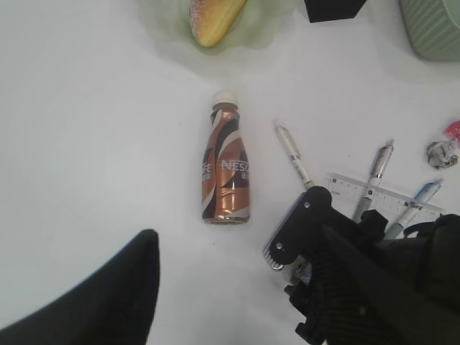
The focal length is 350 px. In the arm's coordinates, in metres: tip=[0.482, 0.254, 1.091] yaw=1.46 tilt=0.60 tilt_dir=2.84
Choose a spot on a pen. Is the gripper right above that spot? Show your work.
Pen: pixel (430, 190)
Going straight down, the gripper lands at: (199, 243)
Gap right in the image ≈ 0.306 m
Gap up in the image ≈ 0.073 m
Image right, in the arm's axes = (cos(yaw), sin(yaw)) = (cos(1.46), sin(1.46)) = (0.111, 0.994)
Image up, in the arm's axes = (-sin(yaw), cos(yaw)) = (-0.994, 0.111)
Move = gap right × image right + gap up × image up = 0.306 × (0.111, 0.994) + 0.073 × (-0.994, 0.111) = (-0.039, 0.312) m
Target = tip + move = (0.482, 0.254) + (-0.039, 0.312) = (0.443, 0.566) m
Length of the move = √((-0.039)² + 0.312²) = 0.314 m
Lined up (within 0.02 m)? 0.314 ≥ 0.02, so no
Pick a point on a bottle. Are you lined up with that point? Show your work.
Bottle: pixel (226, 164)
Going straight down, the gripper lands at: (199, 243)
Gap right in the image ≈ 0.025 m
Gap up in the image ≈ 0.088 m
Image right, in the arm's axes = (cos(yaw), sin(yaw)) = (cos(1.46), sin(1.46)) = (0.111, 0.994)
Image up, in the arm's axes = (-sin(yaw), cos(yaw)) = (-0.994, 0.111)
Move = gap right × image right + gap up × image up = 0.025 × (0.111, 0.994) + 0.088 × (-0.994, 0.111) = (-0.085, 0.035) m
Target = tip + move = (0.482, 0.254) + (-0.085, 0.035) = (0.397, 0.289) m
Length of the move = √((-0.085)² + 0.035²) = 0.092 m
Lined up (within 0.02 m)? 0.092 ≥ 0.02, so no
